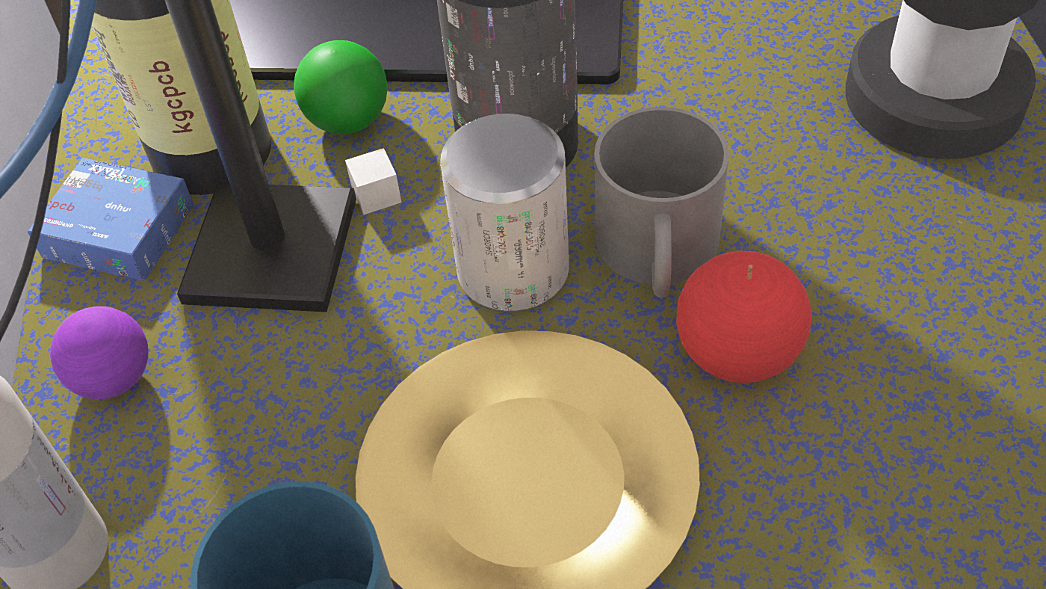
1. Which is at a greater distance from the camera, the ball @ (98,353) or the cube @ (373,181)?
cube
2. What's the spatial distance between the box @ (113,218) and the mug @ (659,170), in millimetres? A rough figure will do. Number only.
368
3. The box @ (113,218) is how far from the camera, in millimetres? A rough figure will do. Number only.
804
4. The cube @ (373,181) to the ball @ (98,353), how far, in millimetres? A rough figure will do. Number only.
214
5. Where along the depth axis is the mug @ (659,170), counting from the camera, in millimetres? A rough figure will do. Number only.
810
